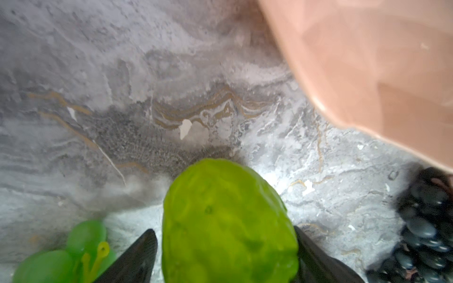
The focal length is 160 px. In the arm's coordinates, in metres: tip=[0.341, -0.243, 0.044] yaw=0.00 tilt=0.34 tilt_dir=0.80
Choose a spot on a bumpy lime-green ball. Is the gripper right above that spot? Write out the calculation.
Bumpy lime-green ball: pixel (228, 221)
Where the gripper would land: (210, 205)
Error right in the picture: about -0.002 m
Error up in the picture: about 0.026 m (measured in the arm's xy plane; from this camera angle, the point appears below the landing spot)
Picture right, in the arm's axes = (cos(yaw), sin(yaw)) = (cos(0.00), sin(0.00)) = (1.000, 0.000)
Picture up, in the arm's axes = (-sin(yaw), cos(yaw)) = (0.000, 1.000)
Move = error right * picture right + error up * picture up = -0.002 * (1.000, 0.000) + 0.026 * (0.000, 1.000) = (-0.002, 0.026) m
Goal = tip + move = (0.341, -0.243) + (-0.002, 0.026) = (0.339, -0.217) m
Length of the move = sqrt((-0.002)^2 + 0.026^2) = 0.026 m
Lined up (within 0.02 m)? 0.026 >= 0.02, so no
